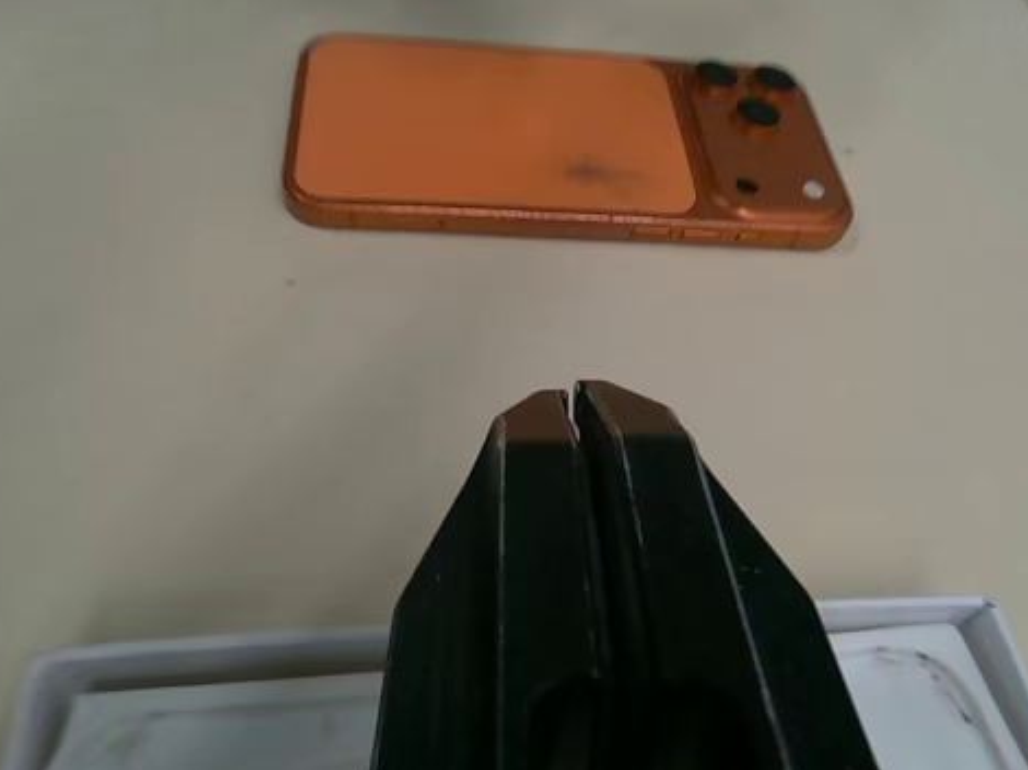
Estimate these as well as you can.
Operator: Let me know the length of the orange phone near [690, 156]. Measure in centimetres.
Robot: 16.2
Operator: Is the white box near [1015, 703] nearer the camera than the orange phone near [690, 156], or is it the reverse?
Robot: white box
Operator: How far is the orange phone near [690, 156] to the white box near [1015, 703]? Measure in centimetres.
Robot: 16.4
